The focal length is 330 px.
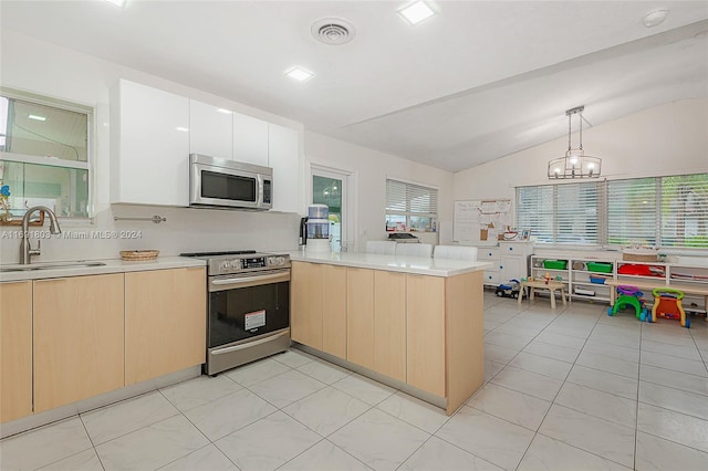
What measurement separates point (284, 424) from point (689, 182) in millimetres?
6299

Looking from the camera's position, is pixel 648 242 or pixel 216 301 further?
pixel 648 242

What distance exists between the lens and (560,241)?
5.80m

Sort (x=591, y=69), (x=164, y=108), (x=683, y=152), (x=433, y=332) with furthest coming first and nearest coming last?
1. (x=683, y=152)
2. (x=591, y=69)
3. (x=164, y=108)
4. (x=433, y=332)

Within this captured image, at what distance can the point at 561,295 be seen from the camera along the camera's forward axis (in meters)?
5.35

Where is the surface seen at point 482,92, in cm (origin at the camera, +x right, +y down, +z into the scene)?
(136, -151, 343)

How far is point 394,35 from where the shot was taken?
2.21 m

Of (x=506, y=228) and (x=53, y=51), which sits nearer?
(x=53, y=51)

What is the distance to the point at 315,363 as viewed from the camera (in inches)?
112

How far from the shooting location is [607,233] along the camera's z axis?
5367 mm

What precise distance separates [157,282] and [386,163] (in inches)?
144

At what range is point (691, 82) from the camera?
411cm

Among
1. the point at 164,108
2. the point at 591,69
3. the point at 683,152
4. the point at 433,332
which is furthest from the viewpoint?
the point at 683,152

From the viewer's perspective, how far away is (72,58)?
235cm

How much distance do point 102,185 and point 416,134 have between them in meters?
3.52

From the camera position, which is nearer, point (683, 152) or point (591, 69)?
point (591, 69)

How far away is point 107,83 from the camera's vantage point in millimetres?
2492

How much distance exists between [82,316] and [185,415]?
2.86 ft

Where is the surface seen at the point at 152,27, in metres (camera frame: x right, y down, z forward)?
(-1.30, -1.34, 2.09)

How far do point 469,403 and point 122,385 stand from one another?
231 centimetres

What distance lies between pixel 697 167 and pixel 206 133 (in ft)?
21.0

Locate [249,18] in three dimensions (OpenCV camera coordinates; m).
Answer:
(-0.65, -1.35, 2.02)

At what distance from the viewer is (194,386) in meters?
2.41
